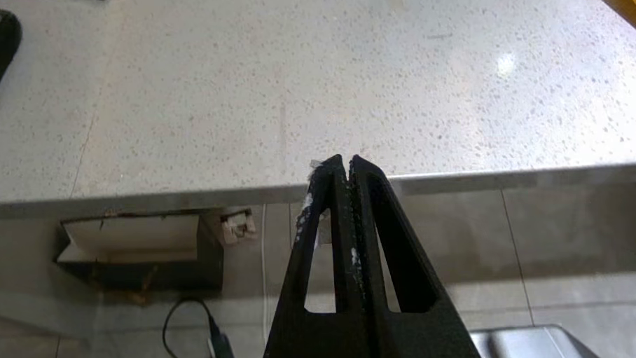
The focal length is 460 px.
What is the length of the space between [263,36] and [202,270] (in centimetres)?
77.5

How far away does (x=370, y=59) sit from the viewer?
443 millimetres

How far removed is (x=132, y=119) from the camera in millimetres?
422

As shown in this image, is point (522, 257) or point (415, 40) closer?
point (415, 40)

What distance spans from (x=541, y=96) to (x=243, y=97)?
0.28m

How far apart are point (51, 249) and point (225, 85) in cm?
93.4

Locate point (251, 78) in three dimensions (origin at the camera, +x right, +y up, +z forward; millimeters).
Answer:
(-65, 97, 437)

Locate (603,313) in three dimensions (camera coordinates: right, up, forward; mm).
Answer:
(741, -350, 1175)

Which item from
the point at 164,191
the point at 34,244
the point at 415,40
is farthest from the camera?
the point at 34,244

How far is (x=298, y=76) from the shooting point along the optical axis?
1.433 ft

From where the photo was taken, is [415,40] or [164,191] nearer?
[164,191]

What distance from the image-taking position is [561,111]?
41.5 centimetres

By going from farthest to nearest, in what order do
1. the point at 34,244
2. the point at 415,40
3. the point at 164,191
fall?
1. the point at 34,244
2. the point at 415,40
3. the point at 164,191

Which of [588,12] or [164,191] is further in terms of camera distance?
[588,12]

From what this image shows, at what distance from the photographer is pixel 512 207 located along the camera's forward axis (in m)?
1.30

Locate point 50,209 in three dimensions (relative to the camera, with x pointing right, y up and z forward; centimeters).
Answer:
(-24.5, -2.8, 40.5)

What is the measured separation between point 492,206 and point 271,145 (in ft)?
3.46

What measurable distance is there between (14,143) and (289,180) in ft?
0.87

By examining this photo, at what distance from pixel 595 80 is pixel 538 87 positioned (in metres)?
0.05

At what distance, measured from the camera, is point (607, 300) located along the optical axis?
118.9 cm

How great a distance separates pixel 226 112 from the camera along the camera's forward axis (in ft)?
1.39

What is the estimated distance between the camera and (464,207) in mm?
1305

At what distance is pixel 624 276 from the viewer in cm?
121.5
